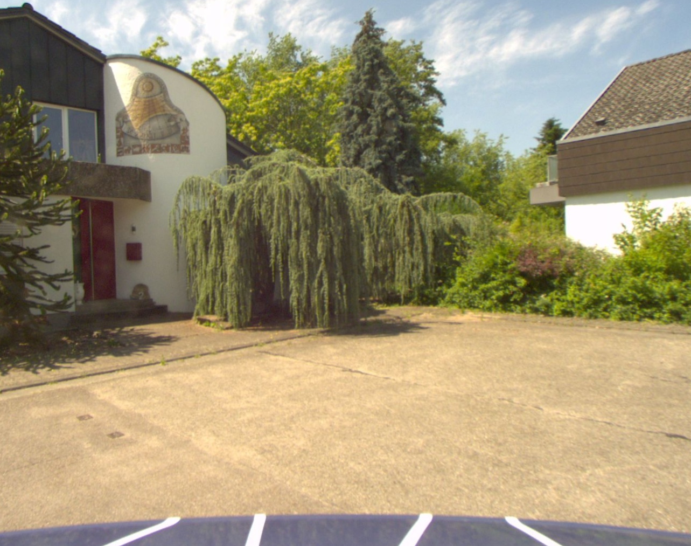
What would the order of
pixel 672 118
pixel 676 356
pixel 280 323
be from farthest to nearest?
pixel 672 118 > pixel 280 323 > pixel 676 356

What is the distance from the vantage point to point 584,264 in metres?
11.4

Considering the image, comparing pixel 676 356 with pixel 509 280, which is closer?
pixel 676 356

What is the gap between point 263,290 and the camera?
11417 mm

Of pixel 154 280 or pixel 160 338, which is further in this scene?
pixel 154 280

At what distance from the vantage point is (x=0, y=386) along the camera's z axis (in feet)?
19.0

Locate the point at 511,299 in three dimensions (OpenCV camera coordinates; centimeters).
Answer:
(347, 57, 1163)

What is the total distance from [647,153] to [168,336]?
11.6m

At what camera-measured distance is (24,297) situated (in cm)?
769

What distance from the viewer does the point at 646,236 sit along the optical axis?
1095cm

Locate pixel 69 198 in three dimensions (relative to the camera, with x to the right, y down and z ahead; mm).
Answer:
(-5917, -1579, 9535)

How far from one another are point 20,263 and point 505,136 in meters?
60.0

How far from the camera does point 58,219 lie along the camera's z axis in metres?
8.46

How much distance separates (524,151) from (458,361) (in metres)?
60.9

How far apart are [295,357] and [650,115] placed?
442 inches

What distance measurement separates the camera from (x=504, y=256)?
11.8m

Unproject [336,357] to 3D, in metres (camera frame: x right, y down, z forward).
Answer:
(-0.21, 1.22, 7.20)

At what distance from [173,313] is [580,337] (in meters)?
8.62

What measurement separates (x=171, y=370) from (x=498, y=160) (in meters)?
59.4

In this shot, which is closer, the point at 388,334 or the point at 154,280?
the point at 388,334

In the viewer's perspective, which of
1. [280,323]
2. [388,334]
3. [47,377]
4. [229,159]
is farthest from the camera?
[229,159]

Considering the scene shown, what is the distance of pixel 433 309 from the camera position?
1214 centimetres

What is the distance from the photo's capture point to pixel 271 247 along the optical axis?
8.77 m
